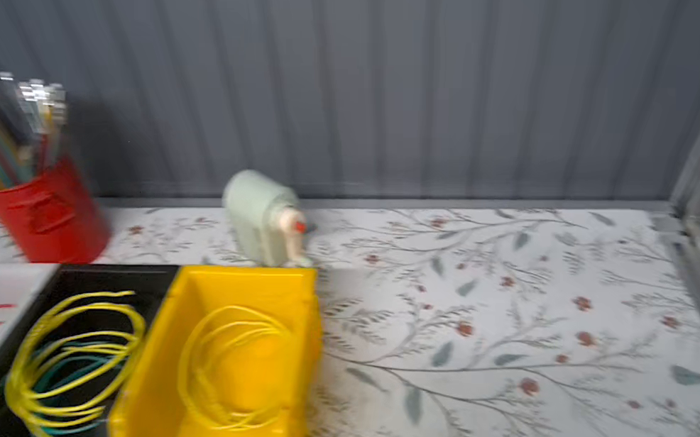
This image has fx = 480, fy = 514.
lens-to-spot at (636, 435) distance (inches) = 14
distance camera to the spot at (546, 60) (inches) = 20
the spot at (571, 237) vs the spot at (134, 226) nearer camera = spot at (571, 237)
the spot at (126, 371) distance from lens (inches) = 13
